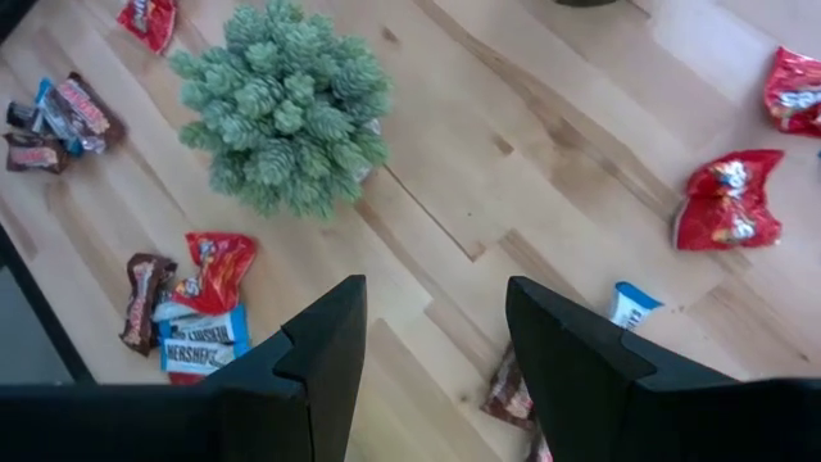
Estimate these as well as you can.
How far to the left or right of where the gripper is pointing is the red candy at (793,84)?
A. left by 25.3 cm
B. right by 25.3 cm
B
How far must the jaws travel forward to reach the level of the red candy at (793,84)?
A. 12.9 cm
B. 20.4 cm
B
